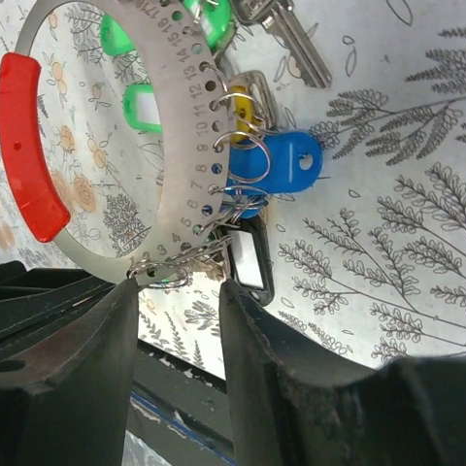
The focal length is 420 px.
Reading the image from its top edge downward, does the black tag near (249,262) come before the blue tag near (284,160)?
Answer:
no
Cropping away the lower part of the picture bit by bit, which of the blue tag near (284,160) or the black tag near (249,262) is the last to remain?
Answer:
the blue tag
